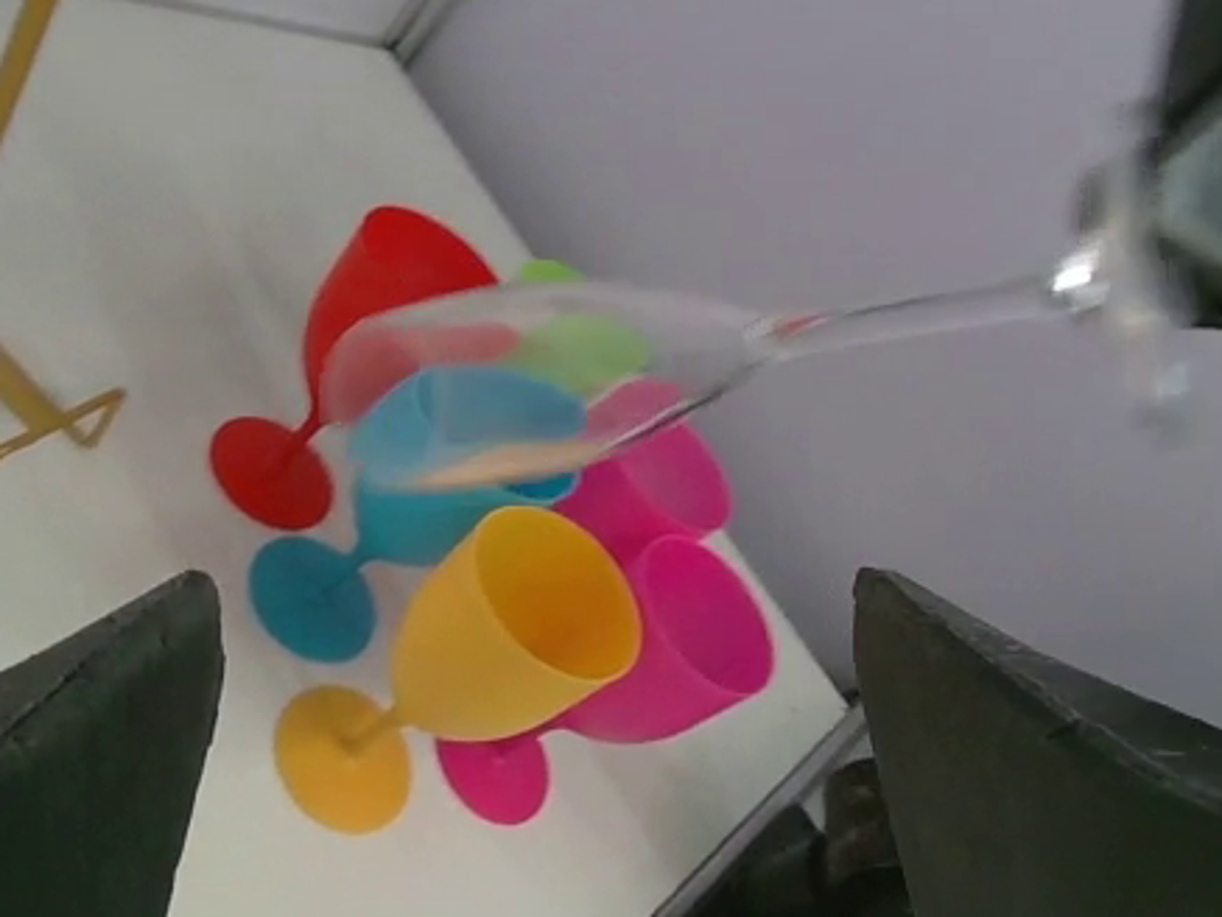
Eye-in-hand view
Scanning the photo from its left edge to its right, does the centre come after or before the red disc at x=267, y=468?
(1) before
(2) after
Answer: 2
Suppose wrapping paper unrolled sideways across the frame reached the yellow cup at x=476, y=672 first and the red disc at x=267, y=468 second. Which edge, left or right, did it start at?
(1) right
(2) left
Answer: 1
